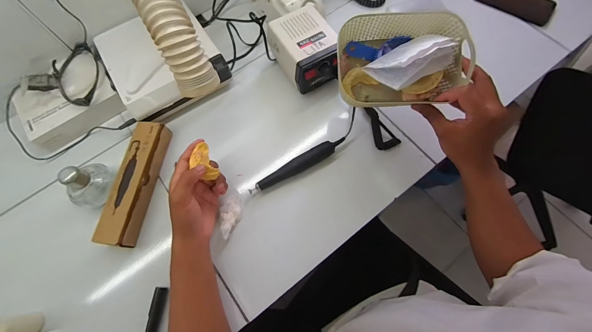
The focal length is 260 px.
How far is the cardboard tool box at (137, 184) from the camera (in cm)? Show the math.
Opposite edges: (154, 122), (112, 245)
Real span ≈ 22.1 cm
Span in pixels = √((154 − 112)² + (245 − 122)²) = 130 px
Distance from the camera = focal length × real span / span in pixels = 260 × 22.1 / 130 = 44.2 cm
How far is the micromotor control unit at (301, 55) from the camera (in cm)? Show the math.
Opposite edges: (289, 12), (325, 83)
Real span ≈ 15.1 cm
Span in pixels = √((325 − 289)² + (83 − 12)²) = 80 px
Distance from the camera = focal length × real span / span in pixels = 260 × 15.1 / 80 = 49.1 cm
